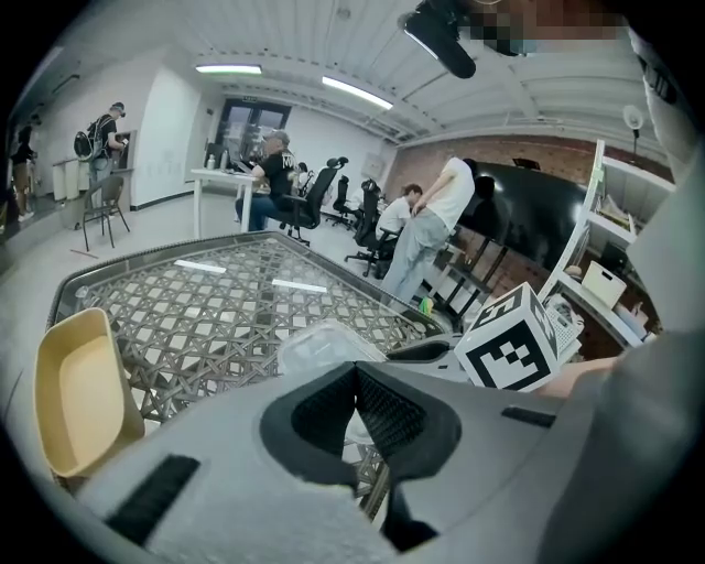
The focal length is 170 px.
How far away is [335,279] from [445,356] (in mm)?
317

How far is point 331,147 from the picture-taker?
12.304ft

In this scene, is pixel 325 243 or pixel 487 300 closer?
pixel 487 300

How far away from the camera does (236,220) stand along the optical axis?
2.215 m

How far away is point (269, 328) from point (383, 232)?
1.815m

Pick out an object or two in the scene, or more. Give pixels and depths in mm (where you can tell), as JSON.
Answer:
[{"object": "container", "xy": [320, 343], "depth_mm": 229}, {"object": "yellow tray", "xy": [76, 397]}, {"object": "white shirt", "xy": [451, 196], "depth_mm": 1028}]

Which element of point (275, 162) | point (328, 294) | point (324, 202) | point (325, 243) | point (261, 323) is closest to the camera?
point (261, 323)

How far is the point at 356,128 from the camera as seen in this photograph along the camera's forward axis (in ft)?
11.692

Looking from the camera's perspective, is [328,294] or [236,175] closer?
[328,294]

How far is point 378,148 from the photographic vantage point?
3943 millimetres

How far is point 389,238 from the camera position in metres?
1.939

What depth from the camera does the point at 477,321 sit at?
0.440ft

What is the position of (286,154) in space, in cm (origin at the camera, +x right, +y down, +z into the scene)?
(-61.4, -118.5, 127.5)

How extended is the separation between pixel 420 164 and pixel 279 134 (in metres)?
2.996

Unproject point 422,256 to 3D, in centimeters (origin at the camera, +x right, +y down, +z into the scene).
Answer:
(56.5, -20.5, 128.2)

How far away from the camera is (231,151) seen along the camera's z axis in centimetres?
119.3

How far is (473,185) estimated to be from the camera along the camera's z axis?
103.1cm

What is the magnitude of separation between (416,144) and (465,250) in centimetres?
306.2
